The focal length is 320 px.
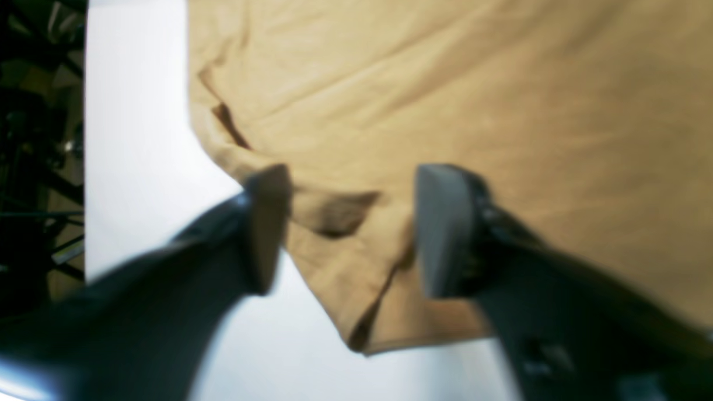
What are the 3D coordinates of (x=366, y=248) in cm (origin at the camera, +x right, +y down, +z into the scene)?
(0.6, 3.1, 20.0)

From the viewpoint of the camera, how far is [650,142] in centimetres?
13.1

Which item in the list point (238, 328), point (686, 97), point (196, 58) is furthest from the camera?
point (196, 58)

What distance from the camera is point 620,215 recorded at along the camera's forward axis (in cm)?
13.2

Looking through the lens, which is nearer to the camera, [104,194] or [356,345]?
[356,345]

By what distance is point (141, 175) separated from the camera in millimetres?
375

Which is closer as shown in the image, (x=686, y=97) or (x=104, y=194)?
(x=686, y=97)

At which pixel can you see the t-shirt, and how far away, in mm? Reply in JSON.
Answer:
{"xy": [472, 78], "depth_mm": 175}

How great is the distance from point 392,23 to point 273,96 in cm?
11.1

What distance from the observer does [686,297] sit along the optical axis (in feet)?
0.40

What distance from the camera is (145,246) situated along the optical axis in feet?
1.14

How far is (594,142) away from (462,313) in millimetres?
102

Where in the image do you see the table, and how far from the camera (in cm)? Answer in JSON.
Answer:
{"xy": [134, 135], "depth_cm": 39.4}

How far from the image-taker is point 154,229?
341mm

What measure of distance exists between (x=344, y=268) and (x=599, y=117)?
158 millimetres

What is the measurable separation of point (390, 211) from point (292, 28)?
17.8 centimetres

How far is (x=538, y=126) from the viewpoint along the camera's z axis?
15.6 centimetres

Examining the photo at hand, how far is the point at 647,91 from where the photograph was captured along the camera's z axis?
0.13 meters

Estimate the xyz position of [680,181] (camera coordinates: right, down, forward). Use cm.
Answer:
(12.9, -0.7, 12.4)
